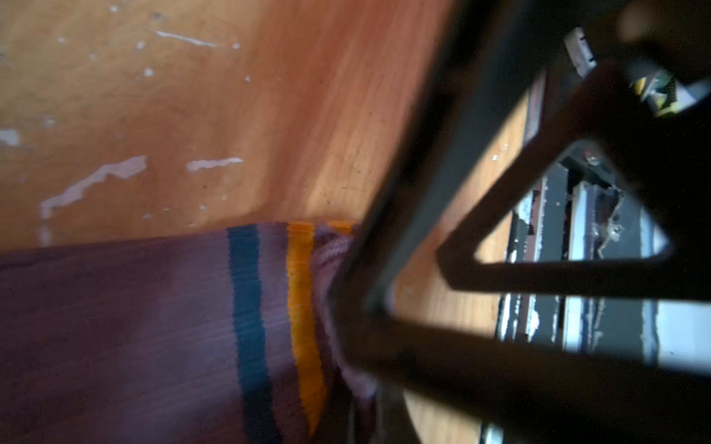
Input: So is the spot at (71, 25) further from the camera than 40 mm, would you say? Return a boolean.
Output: True
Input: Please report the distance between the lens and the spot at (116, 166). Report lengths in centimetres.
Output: 8.4 cm.
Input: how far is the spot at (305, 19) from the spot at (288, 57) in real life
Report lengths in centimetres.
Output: 2.3 cm.
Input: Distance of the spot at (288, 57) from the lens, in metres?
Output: 0.111 m.
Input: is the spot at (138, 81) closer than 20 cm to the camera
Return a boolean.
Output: True
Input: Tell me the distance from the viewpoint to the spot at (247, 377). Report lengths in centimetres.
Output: 7.8 cm.
